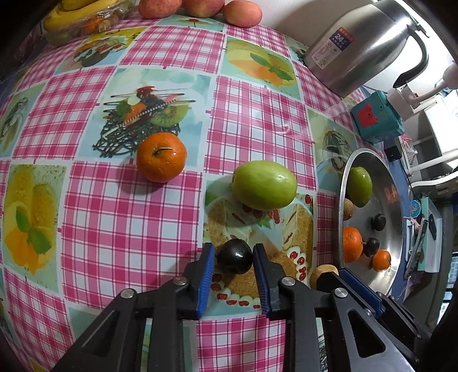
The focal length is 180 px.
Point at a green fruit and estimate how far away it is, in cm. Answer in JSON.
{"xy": [263, 185], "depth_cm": 11.9}
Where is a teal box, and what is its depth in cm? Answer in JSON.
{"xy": [371, 116], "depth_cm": 21.0}
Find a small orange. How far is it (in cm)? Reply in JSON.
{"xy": [161, 155], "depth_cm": 10.6}
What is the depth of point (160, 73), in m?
0.143
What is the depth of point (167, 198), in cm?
13.1
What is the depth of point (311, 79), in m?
0.227
